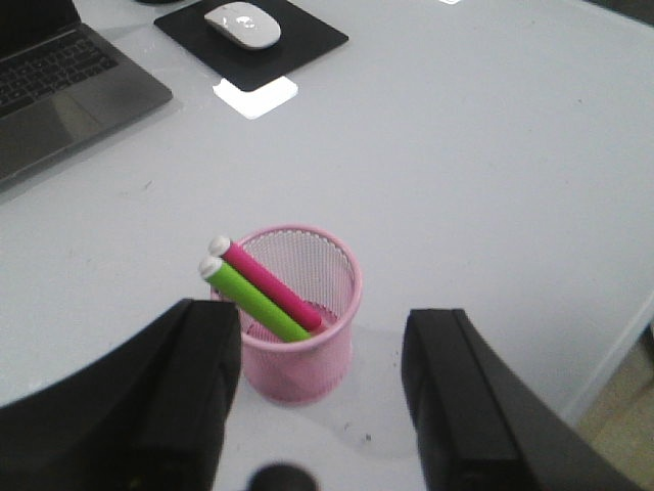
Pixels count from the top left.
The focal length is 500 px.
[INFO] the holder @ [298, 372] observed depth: 31 centimeters
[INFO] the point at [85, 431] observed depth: 7 centimeters
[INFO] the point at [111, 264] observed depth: 42 centimeters
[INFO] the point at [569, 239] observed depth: 43 centimeters
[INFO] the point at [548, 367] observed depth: 37 centimeters
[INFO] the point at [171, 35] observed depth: 63 centimeters
